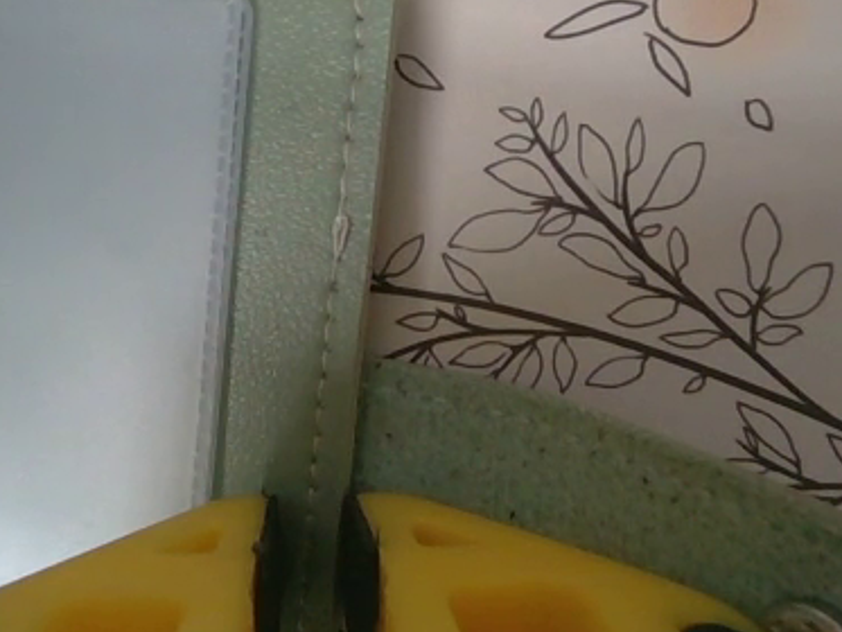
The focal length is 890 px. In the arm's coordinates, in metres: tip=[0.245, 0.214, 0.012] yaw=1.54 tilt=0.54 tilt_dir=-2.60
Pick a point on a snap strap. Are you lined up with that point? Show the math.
Snap strap: pixel (662, 536)
Where the gripper would land: (318, 531)
Gap right in the image ≈ 0.034 m
Gap up in the image ≈ 0.003 m
Image right, in the arm's axes = (cos(yaw), sin(yaw)) = (cos(1.54), sin(1.54)) = (0.031, 1.000)
Image up, in the arm's axes = (-sin(yaw), cos(yaw)) = (-1.000, 0.031)
Move = gap right × image right + gap up × image up = 0.034 × (0.031, 1.000) + 0.003 × (-1.000, 0.031) = (-0.002, 0.034) m
Target = tip + move = (0.245, 0.214) + (-0.002, 0.034) = (0.243, 0.248) m
Length of the move = √((-0.002)² + 0.034²) = 0.034 m
Lined up (within 0.02 m)? 0.034 ≥ 0.02, so no
